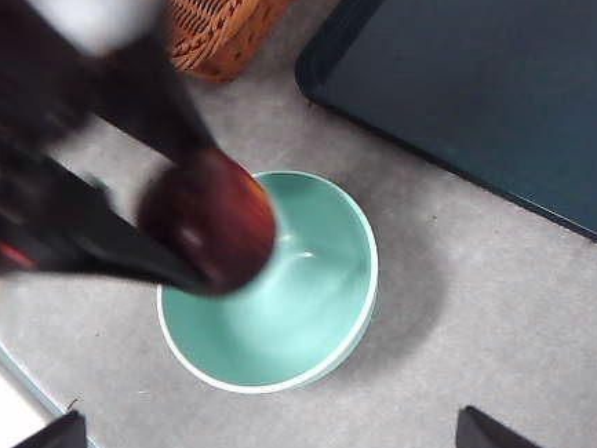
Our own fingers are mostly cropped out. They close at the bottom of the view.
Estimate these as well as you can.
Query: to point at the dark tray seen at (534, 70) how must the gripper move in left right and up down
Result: Right 151 mm, up 54 mm
